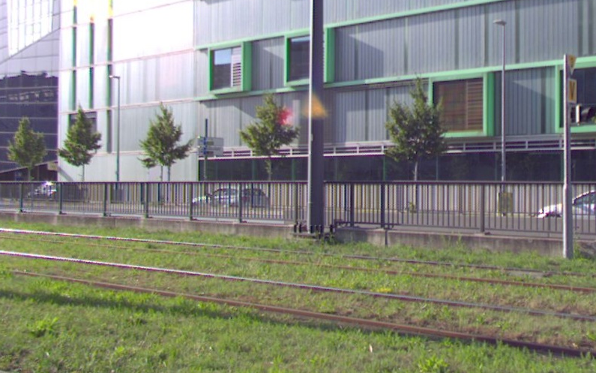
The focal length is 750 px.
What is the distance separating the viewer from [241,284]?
33.4 ft

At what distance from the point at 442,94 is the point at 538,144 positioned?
6124 mm

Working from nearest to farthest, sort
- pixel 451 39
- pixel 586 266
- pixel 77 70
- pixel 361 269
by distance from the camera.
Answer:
pixel 586 266
pixel 361 269
pixel 451 39
pixel 77 70

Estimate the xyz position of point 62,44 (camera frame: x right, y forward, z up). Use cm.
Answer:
(-2015, 6805, 1202)

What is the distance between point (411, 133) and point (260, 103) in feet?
57.8

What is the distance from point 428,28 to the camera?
135ft

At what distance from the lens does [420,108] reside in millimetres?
34845

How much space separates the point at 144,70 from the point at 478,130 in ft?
100

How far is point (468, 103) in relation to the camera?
127 feet

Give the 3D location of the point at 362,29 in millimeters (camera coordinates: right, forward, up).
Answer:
(3910, 44512, 9138)

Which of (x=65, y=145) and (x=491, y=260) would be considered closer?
(x=491, y=260)

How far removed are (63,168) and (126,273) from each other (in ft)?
191

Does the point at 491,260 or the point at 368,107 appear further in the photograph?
the point at 368,107

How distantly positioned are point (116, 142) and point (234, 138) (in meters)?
7.94

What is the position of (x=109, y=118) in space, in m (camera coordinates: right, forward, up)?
(-15.01, 63.01, 5.34)

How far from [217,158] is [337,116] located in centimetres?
769

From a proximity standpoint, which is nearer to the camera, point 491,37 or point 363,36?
point 491,37

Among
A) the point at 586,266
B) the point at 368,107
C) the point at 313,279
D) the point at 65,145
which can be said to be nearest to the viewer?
the point at 313,279

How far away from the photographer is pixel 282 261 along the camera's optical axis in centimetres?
1370

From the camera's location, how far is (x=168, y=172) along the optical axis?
5772 centimetres

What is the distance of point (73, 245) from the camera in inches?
730

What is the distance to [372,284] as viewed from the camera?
9.92m

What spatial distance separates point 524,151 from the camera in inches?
1456
